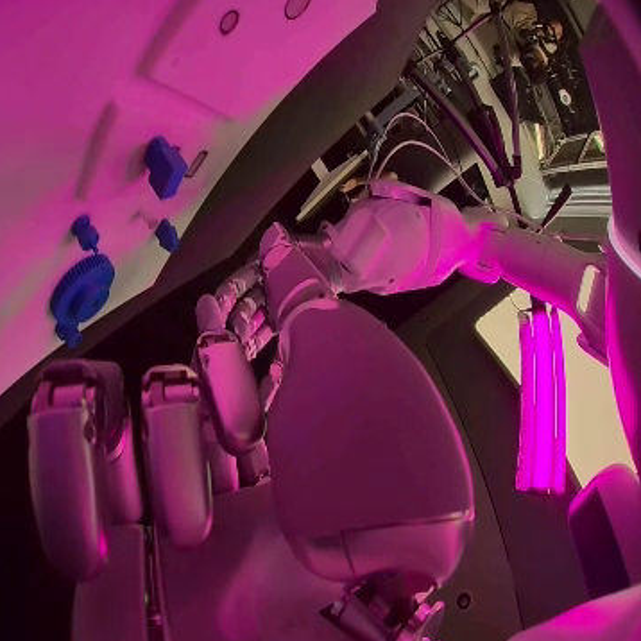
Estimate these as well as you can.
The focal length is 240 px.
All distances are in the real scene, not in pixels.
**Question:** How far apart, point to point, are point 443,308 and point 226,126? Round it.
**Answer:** approx. 303 cm

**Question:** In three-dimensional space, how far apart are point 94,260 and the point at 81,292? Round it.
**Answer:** approx. 2 cm

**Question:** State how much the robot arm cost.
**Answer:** Can't tell from the photo.

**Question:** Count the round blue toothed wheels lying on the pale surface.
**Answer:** There is one round blue toothed wheel.

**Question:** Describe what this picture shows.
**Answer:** Robot hands and an arm under pink light are beside a pale surface holding several blue parts, with cluttered equipment in the background.

